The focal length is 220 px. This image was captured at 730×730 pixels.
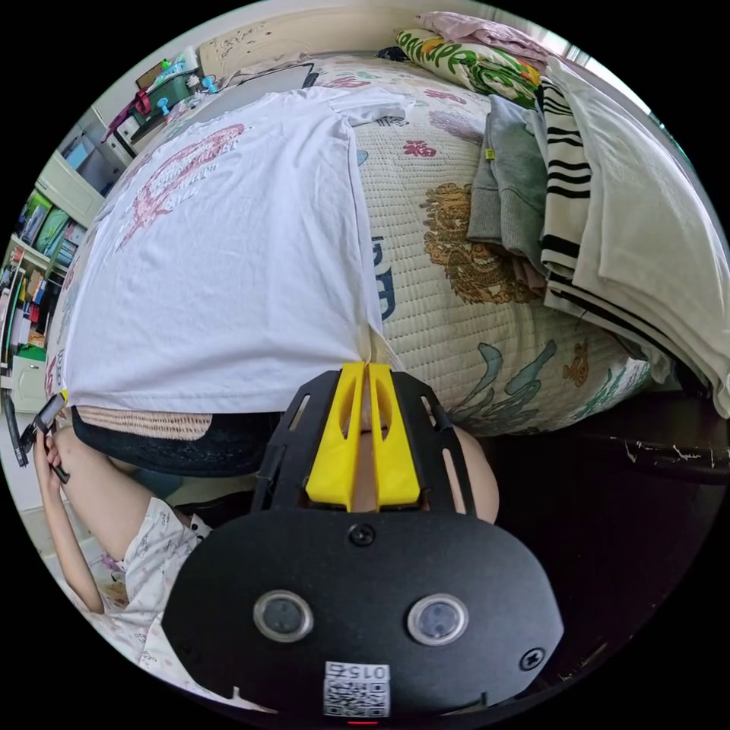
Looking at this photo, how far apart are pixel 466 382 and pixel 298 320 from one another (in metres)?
0.205

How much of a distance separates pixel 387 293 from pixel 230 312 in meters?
0.184

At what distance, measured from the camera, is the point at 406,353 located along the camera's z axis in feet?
0.766

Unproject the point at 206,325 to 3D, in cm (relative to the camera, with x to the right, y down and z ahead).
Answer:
(-19.1, -5.5, 21.1)

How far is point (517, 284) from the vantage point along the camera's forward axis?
0.234m

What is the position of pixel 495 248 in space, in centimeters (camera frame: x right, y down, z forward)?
(17.4, -16.8, 23.5)

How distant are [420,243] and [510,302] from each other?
0.451ft

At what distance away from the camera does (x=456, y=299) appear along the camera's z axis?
0.236m

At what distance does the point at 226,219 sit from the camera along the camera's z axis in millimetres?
224

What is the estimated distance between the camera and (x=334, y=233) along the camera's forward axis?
0.234 meters

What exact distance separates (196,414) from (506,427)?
444mm

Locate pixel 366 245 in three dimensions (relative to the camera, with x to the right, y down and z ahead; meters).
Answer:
(-0.001, -0.151, 0.233)

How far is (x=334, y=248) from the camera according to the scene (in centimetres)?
23.1

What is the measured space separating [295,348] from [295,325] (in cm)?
2.5

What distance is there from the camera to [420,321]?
233mm

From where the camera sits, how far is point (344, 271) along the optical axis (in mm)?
228

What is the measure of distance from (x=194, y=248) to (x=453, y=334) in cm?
37.1

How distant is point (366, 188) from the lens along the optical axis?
0.817ft
